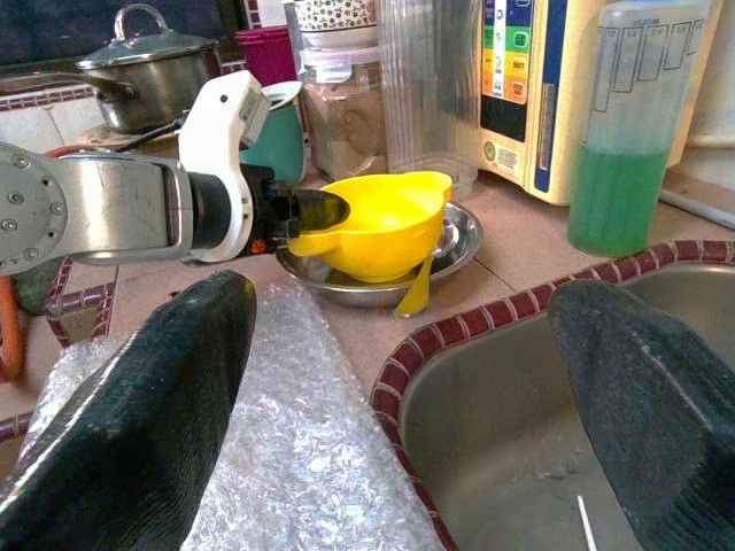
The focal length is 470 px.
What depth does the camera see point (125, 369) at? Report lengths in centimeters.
The camera is 6.2 centimeters from point (125, 369).
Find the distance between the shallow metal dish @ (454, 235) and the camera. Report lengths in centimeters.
Approximately 36.7 centimeters.
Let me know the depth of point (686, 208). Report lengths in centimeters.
Looks like 39.9 centimeters.
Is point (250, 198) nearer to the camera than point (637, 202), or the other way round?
Point (250, 198) is in front.
